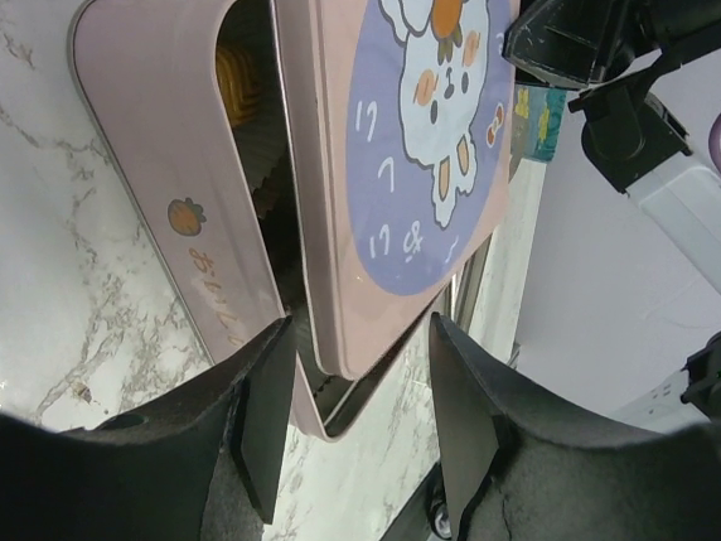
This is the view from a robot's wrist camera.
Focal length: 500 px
the surface at (446,198) depth estimate: 8.7 inches
range offset the surface at (705,106) behind the surface at (361,47): 20.5 inches
farther from camera (the surface at (221,370) vs the surface at (352,95)): The surface at (352,95)
depth of the surface at (130,314): 7.0 inches
the surface at (683,167) depth from viewpoint: 14.4 inches
real distance the surface at (446,198) to the surface at (130,314): 5.4 inches
